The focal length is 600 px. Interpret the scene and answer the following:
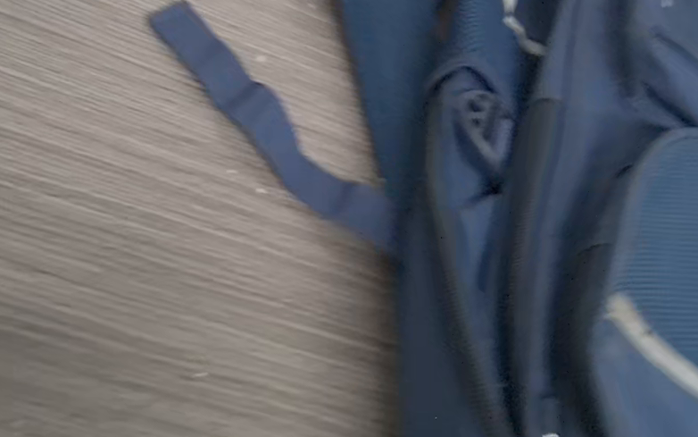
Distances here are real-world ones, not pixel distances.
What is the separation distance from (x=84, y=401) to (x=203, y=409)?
0.042 m

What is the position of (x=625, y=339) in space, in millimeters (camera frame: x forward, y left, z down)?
(220, -85, 37)

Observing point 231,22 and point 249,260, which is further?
point 231,22

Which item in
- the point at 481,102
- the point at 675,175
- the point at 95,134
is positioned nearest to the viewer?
the point at 95,134

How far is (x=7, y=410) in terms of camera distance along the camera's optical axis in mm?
167

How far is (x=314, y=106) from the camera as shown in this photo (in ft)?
1.004

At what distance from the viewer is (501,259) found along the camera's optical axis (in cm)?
25.0

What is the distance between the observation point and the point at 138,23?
0.274 m

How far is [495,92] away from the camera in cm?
29.4

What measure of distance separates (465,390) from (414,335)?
0.097 feet

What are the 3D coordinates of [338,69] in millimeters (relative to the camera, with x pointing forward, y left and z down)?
(330, 9, -74)

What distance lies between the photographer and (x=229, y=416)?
8.15 inches

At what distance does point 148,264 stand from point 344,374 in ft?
0.285

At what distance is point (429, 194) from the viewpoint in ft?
0.865

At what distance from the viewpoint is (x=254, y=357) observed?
0.733 ft

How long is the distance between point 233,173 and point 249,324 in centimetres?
6.6

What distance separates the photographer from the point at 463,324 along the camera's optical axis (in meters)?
0.224

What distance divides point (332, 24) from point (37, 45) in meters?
0.164

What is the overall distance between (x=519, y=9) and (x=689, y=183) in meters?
0.129

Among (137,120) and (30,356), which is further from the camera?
(137,120)

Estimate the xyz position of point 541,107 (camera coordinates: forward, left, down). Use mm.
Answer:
(285, -76, -43)

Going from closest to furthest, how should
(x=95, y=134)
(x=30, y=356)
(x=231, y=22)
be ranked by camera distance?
(x=30, y=356) < (x=95, y=134) < (x=231, y=22)

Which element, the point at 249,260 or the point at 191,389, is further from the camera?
the point at 249,260
